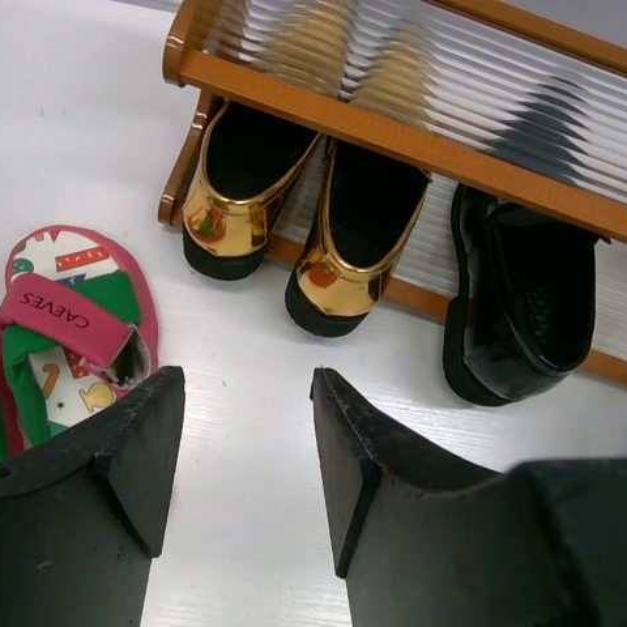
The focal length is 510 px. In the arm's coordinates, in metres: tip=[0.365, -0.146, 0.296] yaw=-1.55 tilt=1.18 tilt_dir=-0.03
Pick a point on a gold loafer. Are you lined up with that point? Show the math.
Gold loafer: pixel (254, 150)
Spot straight below the gripper: (217, 439)
Gap right in the image: about 0.018 m
Gap up in the image: about 0.196 m
Image right, in the arm's axes = (cos(yaw), sin(yaw)) = (cos(-1.55), sin(-1.55)) = (0.021, -1.000)
Image up, in the arm's axes = (-sin(yaw), cos(yaw)) = (1.000, 0.021)
Move = gap right * image right + gap up * image up = 0.018 * (0.021, -1.000) + 0.196 * (1.000, 0.021) = (0.196, -0.014) m
New position = tip + move = (0.365, -0.146) + (0.196, -0.014) = (0.561, -0.160) m
Distance to move = sqrt(0.196^2 + (-0.014)^2) = 0.196 m
Lined up (within 0.02 m)? 0.196 >= 0.02, so no
